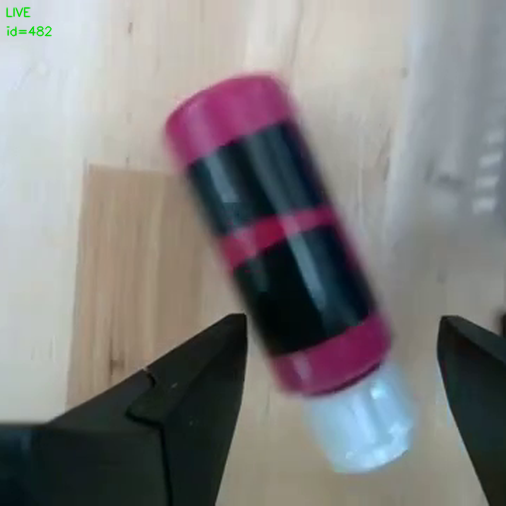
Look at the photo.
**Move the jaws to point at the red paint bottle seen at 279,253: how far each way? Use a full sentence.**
For a straight-on approach to the red paint bottle seen at 279,253, shift the end effector 16 mm to the left and 19 mm up.

